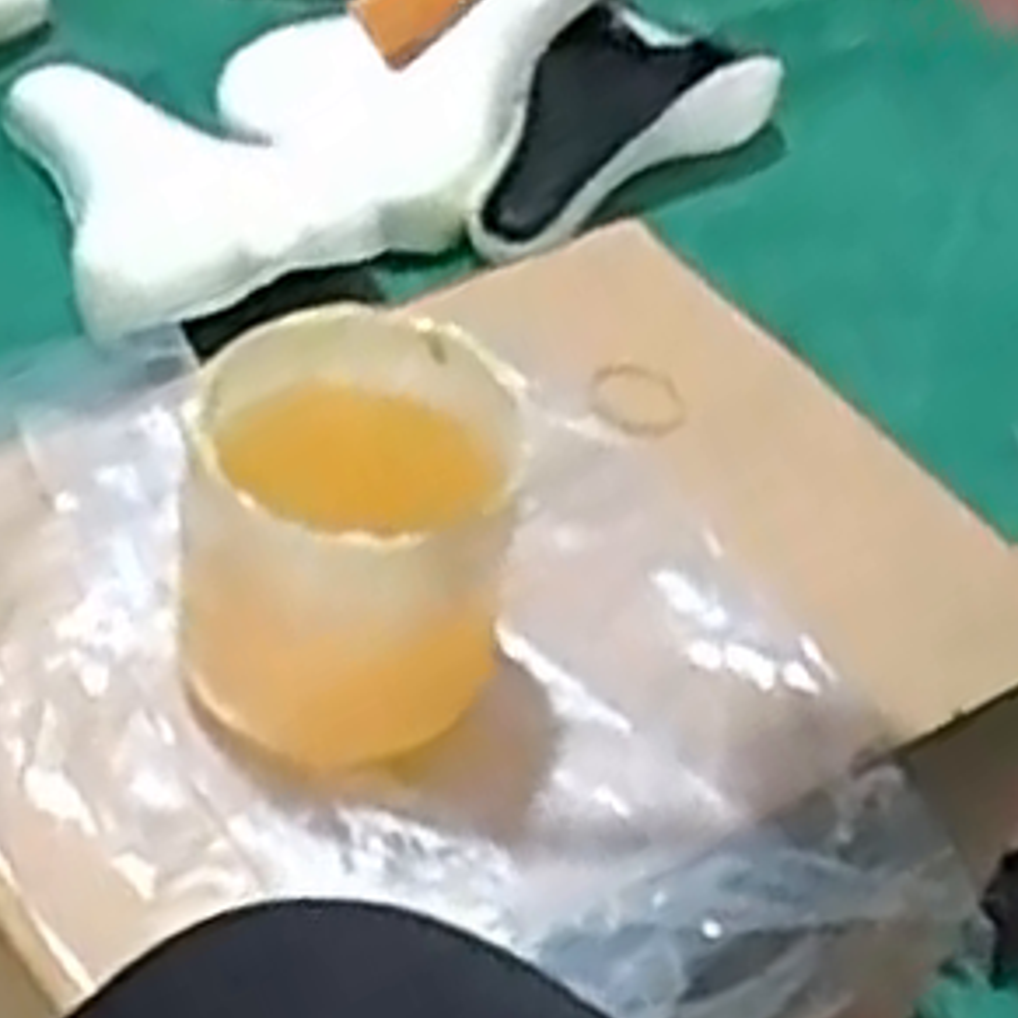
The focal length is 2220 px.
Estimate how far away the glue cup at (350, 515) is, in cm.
62.9
